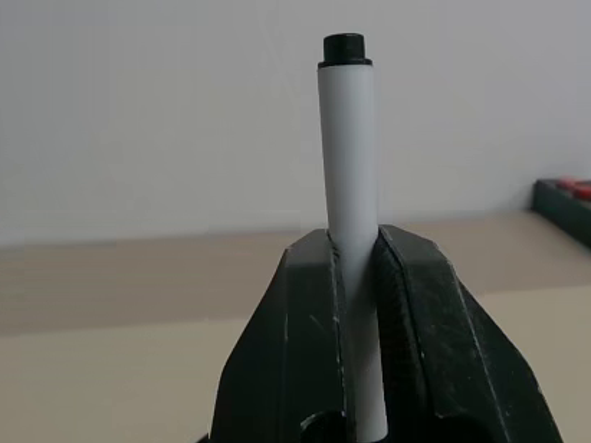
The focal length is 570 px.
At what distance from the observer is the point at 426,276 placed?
0.258ft

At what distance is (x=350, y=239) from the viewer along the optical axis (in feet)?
0.312

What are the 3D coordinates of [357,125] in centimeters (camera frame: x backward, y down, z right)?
(-9.1, -1.6, 1.0)

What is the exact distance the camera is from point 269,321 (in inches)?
2.87

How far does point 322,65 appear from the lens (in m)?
0.093

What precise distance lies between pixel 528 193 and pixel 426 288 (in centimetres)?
67.4

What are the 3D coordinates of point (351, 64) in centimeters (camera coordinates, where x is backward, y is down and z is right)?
(-9.1, -2.6, 0.9)

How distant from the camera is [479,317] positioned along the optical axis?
72 millimetres

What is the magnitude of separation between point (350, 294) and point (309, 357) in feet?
0.101

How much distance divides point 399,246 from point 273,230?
1.791ft

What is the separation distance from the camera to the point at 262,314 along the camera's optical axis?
75mm

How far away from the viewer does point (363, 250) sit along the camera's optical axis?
0.312 feet

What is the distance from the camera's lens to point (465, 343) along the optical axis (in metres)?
0.067

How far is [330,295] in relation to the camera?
0.076 m

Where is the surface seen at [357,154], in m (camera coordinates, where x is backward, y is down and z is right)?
(-0.092, -0.011, 0.010)

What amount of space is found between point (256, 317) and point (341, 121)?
0.035 m
